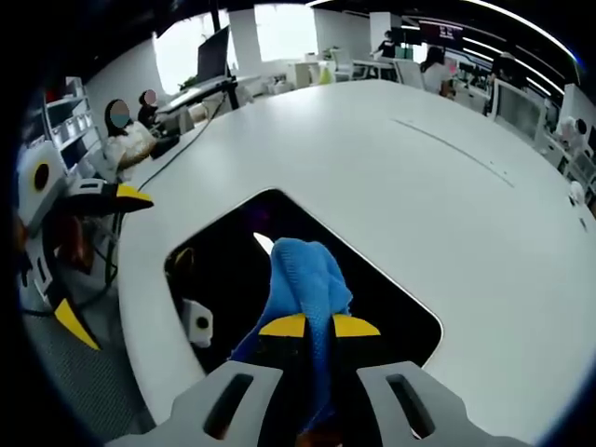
**farther from camera: pixel column 393, row 91 than pixel column 264, row 72?**
No.

**How far is the blue cleaning cloth from me, looking through this camera in mm? Digits only.**
113

**What's the depth of pixel column 335, row 264 in this frame in mm? Digits only.**
129

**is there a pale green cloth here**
No.

